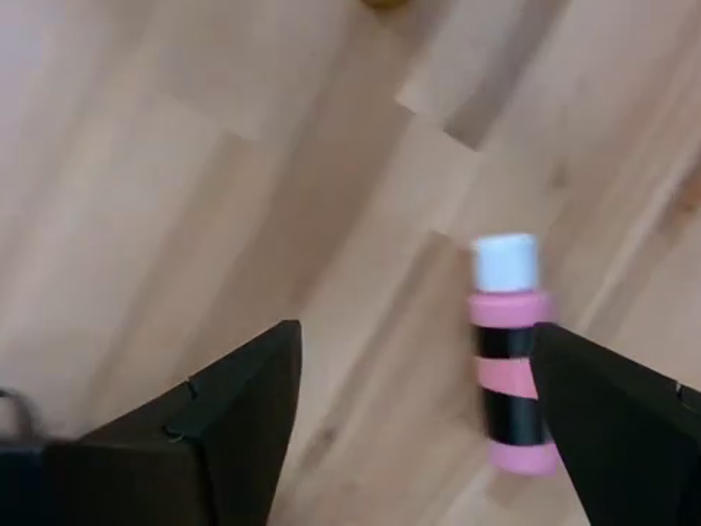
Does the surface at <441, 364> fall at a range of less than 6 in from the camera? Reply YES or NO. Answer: NO
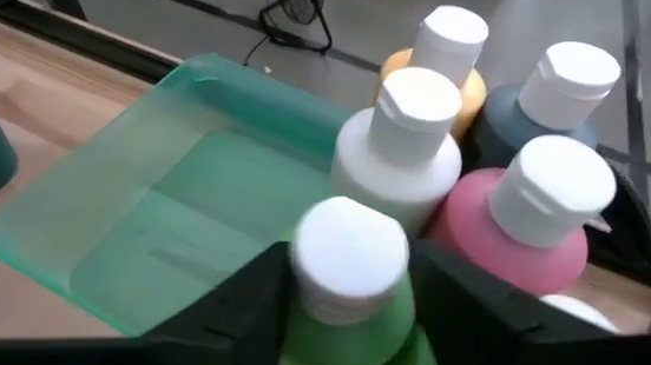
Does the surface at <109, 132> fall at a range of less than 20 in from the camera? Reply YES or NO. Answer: YES
